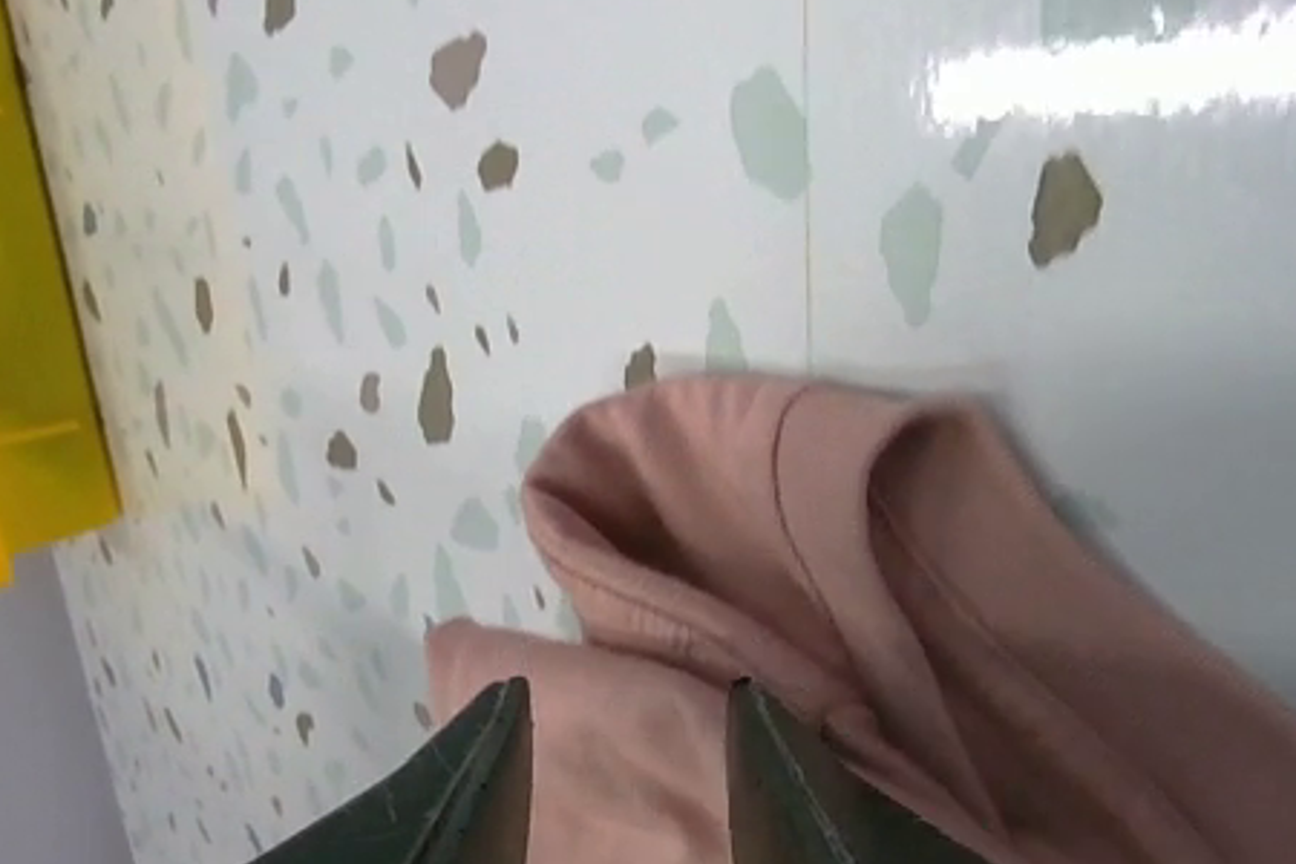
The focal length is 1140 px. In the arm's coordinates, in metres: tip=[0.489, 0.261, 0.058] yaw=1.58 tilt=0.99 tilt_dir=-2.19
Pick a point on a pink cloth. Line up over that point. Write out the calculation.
Pink cloth: at (853, 551)
Spot straight below the gripper: (792, 644)
Offset right in the image ≈ 0.012 m
Offset up in the image ≈ 0.018 m
Image right, in the arm's axes = (cos(yaw), sin(yaw)) = (cos(1.58), sin(1.58)) = (-0.009, 1.000)
Image up, in the arm's axes = (-sin(yaw), cos(yaw)) = (-1.000, -0.009)
Move = offset right × image right + offset up × image up = 0.012 × (-0.009, 1.000) + 0.018 × (-1.000, -0.009) = (-0.018, 0.012) m
Target = tip + move = (0.489, 0.261) + (-0.018, 0.012) = (0.471, 0.273) m
Distance to move = √((-0.018)² + 0.012²) = 0.022 m
Lined up before moving (within 0.02 m)? 0.022 ≥ 0.02, so no
